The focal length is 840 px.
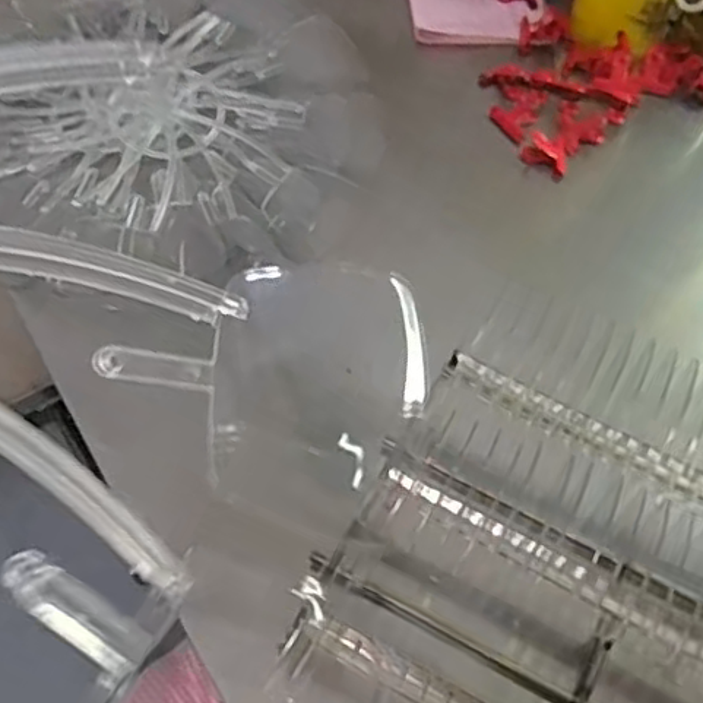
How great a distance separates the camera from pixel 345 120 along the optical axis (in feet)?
2.134

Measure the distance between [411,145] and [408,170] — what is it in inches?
0.96

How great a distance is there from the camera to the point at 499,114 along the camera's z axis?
68.7cm

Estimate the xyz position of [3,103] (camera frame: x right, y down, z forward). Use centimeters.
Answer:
(-25.9, -18.5, 63.9)

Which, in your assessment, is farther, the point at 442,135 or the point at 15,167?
the point at 442,135

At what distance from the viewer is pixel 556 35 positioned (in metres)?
0.740

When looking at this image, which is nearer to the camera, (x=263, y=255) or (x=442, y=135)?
(x=263, y=255)

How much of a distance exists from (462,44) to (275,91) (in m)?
0.189

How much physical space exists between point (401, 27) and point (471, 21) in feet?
0.208

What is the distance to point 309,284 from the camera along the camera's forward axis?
2.109 feet

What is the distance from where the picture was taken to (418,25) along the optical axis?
744mm

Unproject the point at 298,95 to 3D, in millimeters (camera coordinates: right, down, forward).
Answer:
(-41, -200, 660)

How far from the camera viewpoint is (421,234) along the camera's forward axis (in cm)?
66.7

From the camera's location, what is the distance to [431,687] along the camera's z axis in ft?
1.330

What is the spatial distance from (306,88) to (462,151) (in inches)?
7.97

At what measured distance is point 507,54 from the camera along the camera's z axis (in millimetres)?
754

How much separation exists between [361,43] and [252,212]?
23.7cm

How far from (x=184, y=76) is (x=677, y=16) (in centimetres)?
43.5

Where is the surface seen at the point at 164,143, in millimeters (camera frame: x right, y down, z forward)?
(-139, -155, 633)

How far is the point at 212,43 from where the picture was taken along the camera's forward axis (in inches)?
26.30
